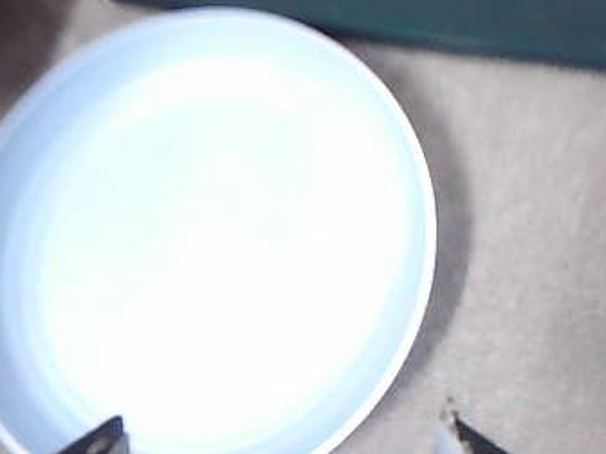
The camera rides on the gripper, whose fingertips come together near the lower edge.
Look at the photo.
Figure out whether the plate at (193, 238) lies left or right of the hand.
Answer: Left
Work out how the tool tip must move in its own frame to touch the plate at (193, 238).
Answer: Left: 1.4 in, down: 1.3 in, forward: 8.2 in
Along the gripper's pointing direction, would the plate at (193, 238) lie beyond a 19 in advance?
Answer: No
